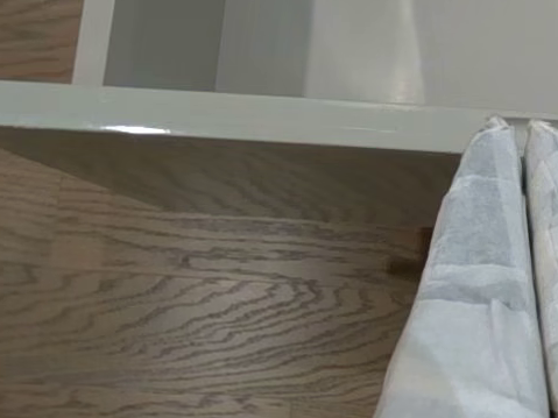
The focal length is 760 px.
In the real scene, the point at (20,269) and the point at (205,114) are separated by 28.7in, point to point.
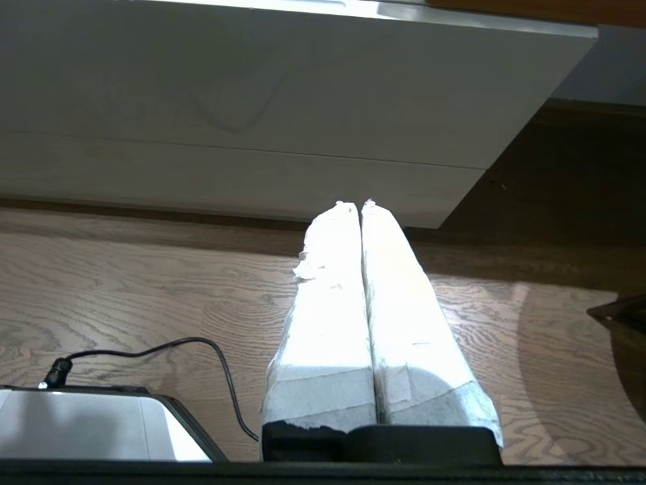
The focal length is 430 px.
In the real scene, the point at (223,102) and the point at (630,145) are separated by 39.0in, point to point.
